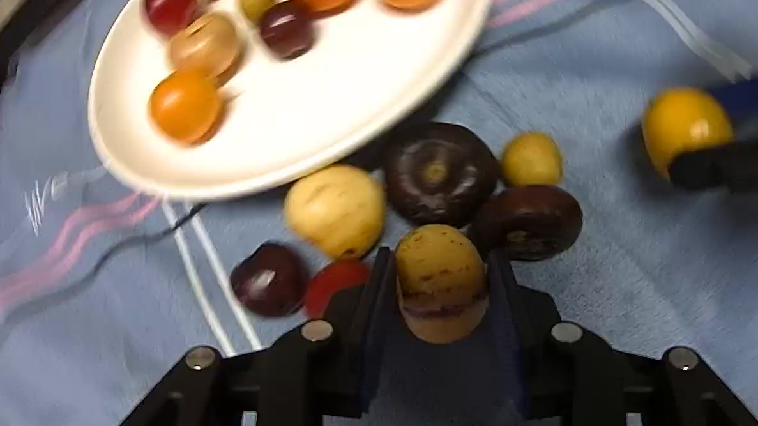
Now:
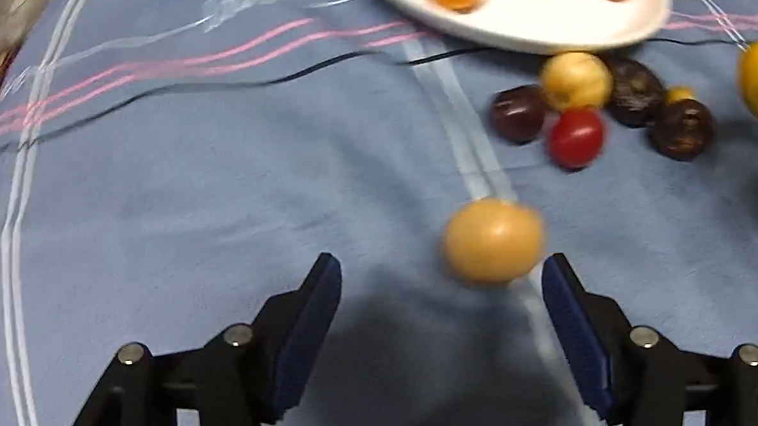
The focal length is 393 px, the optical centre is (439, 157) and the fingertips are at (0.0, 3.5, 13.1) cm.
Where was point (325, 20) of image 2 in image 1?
[96, 202]
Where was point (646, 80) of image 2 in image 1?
[452, 158]
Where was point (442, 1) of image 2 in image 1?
[178, 137]
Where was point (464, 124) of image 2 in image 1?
[221, 306]
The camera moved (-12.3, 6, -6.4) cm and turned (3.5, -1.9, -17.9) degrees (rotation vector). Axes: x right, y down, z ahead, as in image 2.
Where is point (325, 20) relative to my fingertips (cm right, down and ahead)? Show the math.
Same point in image 1: (96, 202)
Lens distortion: too large to triangulate
Depth ~ 23.7 cm
Right of the camera ~ -7.4 cm
Down from the camera ~ -8.9 cm
Offset = (right, down, depth) - fingertips = (-7.4, -8.9, 23.7) - (0.0, 3.5, 13.1) = (-7.4, -12.4, 10.6) cm
Between the fingers? no
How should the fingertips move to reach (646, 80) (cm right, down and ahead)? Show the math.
Same point in image 1: (452, 158)
Lens distortion: too large to triangulate
Depth ~ 21.9 cm
Right of the camera ~ 13.0 cm
Down from the camera ~ -4.8 cm
Offset = (right, down, depth) - fingertips = (13.0, -4.8, 21.9) - (0.0, 3.5, 13.1) = (13.0, -8.3, 8.8) cm
Between the fingers? no
